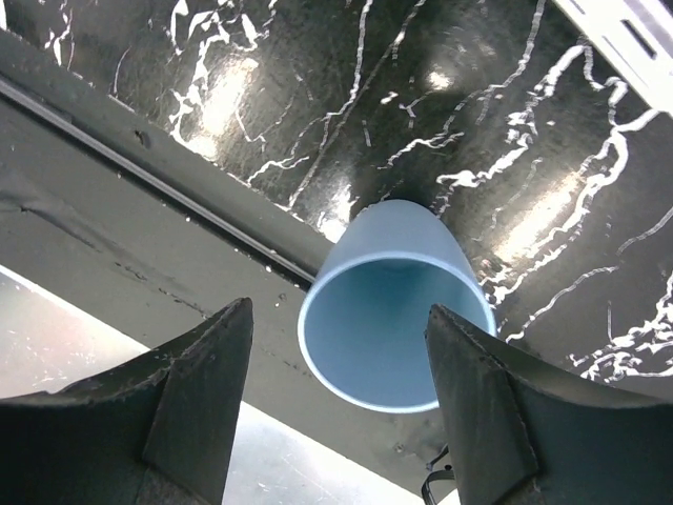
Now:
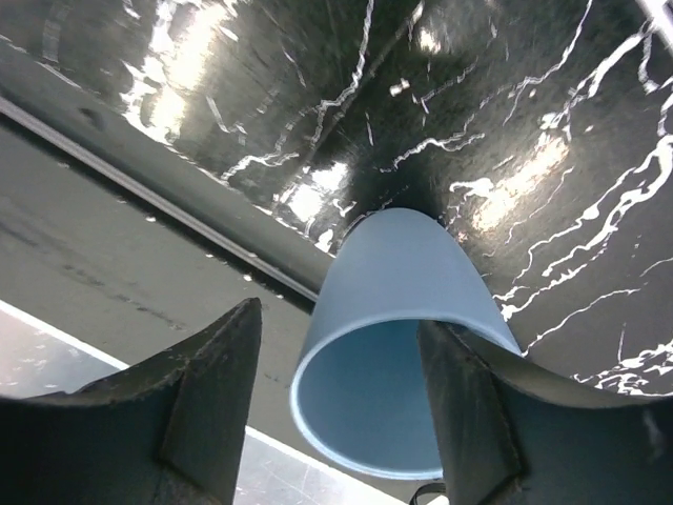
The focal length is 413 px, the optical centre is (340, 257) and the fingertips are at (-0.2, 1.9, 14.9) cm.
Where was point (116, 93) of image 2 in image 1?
[163, 114]
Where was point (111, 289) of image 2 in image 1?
[153, 284]
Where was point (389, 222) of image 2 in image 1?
[387, 211]
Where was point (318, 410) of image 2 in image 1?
[325, 360]
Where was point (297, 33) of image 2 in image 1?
[304, 58]
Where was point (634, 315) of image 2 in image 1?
[617, 292]
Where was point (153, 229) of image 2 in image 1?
[189, 229]
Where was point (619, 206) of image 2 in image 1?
[587, 190]
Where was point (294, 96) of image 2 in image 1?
[304, 108]
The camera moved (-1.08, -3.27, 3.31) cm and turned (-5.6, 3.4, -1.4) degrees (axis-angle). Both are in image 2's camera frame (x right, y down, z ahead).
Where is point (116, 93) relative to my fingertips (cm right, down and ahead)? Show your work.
In image 1: (163, 114)
Lens distortion: small
With the camera's turn undone = (163, 114) rotated by (5.6, -3.4, 1.4) degrees = (129, 57)
Disparity in y = 57 - 93 = -36 px
Pixels from centre = 57 - 257 = -200 px
Depth = (focal length * move down - pixels from centre * move ahead) / disparity = (413 * (-3.27) - (-200) * 3.31) / (-36) = (-1350.51 - (-662)) / (-36) = -688.51 / (-36) = 19.1 cm
Right of the camera ≈ -10.5 cm
Down from the camera ≈ -7.7 cm
Offset = (right, down, depth) - fingertips = (-10.5, -7.7, 19.1) - (-0.2, 1.9, 14.9) = (-10.3, -9.6, 4.2) cm
Between the fingers? no
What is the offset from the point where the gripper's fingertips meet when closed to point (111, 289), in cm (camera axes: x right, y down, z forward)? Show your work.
In image 1: (153, 284)
Lens distortion: small
With the camera's turn undone = (153, 284) rotated by (5.6, -3.4, 1.4) degrees = (123, 239)
Disparity in y = 239 - 289 = -50 px
Pixels from centre = 239 - 257 = -18 px
Depth = (focal length * move down - pixels from centre * move ahead) / disparity = (413 * (-3.27) - (-18) * 3.31) / (-50) = (-1350.51 - (-59.58)) / (-50) = -1290.93 / (-50) = 25.8 cm
Right of the camera = (x - centre x) * depth / focal length = (111 - 340) * 25.8 / 413 = -14.3 cm
Down from the camera = (y - centre y) * depth / focal length = (289 - 257) * 25.8 / 413 = 2.0 cm
Offset = (right, down, depth) - fingertips = (-14.3, 2.0, 25.8) - (-0.2, 1.9, 14.9) = (-14.1, 0.1, 10.9) cm
Between the fingers? no
